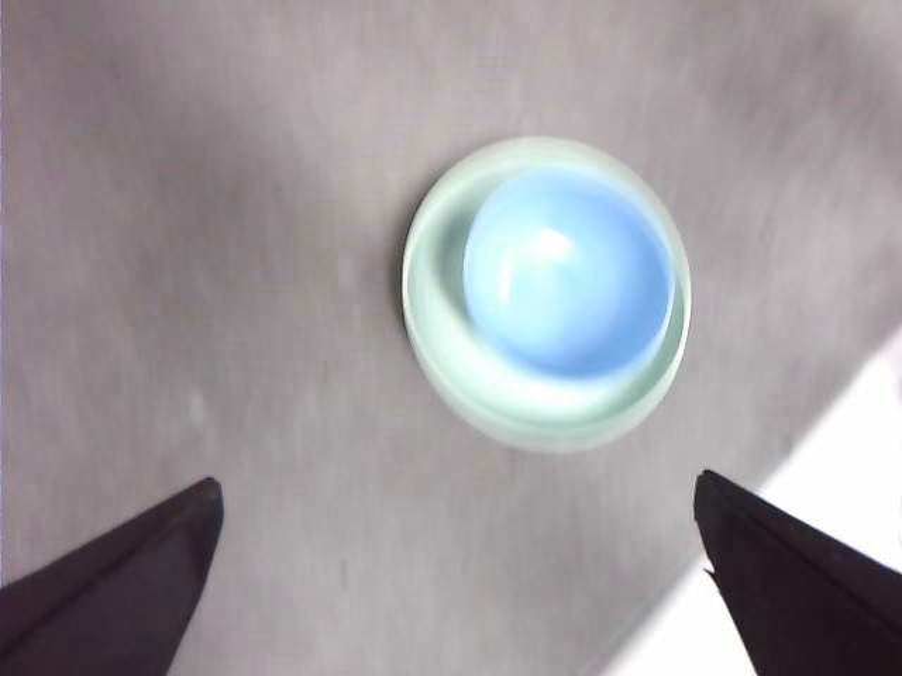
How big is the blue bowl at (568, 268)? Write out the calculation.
Physical size ≈ 13.9 cm
Edge pixels: (569, 168), (569, 378)
Size in the image = 378 - 168 = 210 px
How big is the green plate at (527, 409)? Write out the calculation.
Physical size ≈ 22.9 cm
Edge pixels: (534, 447), (558, 140)
Size in the image = √((558 - 534)² + (447 - 140)²) = 308 px
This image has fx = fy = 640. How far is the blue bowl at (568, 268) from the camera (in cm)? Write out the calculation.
Depth = focal length × physical size / size in the image = 640 × 13.9 / 210 = 42.4 cm
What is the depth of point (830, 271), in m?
0.499
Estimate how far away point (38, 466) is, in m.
0.381
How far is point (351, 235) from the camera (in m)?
0.441
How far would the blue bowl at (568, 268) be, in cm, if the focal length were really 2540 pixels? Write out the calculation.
Depth = focal length × physical size / size in the image = 2540 × 13.9 / 210 = 168.1 cm
